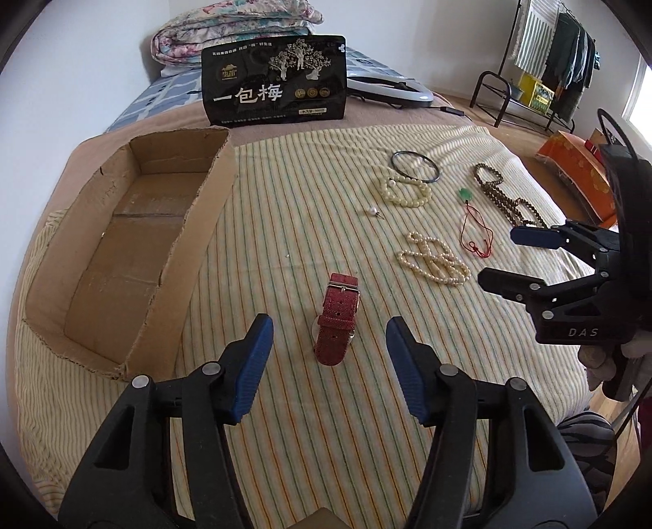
- distance from camera to pixel [466, 280]: 21.9 centimeters
- which farther the black snack bag at pixel [277, 79] or the open cardboard box at pixel [122, 243]: the black snack bag
- which farther the green pendant at pixel [476, 232] or the red-strapped watch at pixel [338, 318]: the green pendant
- depth order the loose pearl at pixel [373, 212] vs pixel [502, 168] - farther: pixel [502, 168]
- pixel [302, 253] distance from lens: 22.3 centimeters
